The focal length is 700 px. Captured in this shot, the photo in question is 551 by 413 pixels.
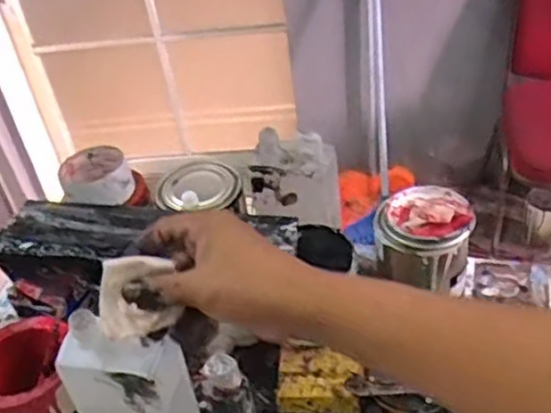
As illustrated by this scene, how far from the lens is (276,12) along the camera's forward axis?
214.8 cm

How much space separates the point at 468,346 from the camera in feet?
1.374

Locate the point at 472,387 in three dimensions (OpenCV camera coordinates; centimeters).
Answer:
(12.1, 11.1, 42.1)

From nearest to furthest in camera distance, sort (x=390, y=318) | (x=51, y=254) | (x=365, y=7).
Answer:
(x=390, y=318) < (x=51, y=254) < (x=365, y=7)

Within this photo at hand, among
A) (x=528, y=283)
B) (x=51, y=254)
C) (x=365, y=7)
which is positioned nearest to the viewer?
(x=51, y=254)

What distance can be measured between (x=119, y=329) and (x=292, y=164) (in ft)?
1.175

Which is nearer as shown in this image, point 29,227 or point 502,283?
point 29,227

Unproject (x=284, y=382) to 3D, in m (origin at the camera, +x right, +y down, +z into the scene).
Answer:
(0.010, 0.194, 0.767)

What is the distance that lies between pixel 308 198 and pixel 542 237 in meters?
1.468

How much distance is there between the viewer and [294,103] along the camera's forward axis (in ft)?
7.602

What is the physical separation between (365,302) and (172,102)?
6.698 ft

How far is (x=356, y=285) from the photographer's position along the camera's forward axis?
0.440m

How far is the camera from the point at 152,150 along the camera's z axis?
98.44 inches

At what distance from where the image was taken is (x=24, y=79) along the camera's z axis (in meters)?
2.411

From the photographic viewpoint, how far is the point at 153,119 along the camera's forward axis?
2419mm

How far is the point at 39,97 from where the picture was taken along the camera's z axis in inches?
97.44

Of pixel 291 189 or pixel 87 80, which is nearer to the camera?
pixel 291 189

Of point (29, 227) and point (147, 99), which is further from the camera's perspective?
point (147, 99)

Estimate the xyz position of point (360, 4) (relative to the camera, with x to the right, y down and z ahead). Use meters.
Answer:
(0.244, -0.576, 1.987)

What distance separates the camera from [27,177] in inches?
98.80

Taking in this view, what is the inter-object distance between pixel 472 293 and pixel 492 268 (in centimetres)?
4.9

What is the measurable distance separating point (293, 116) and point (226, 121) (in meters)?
0.237

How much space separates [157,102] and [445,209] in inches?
69.11
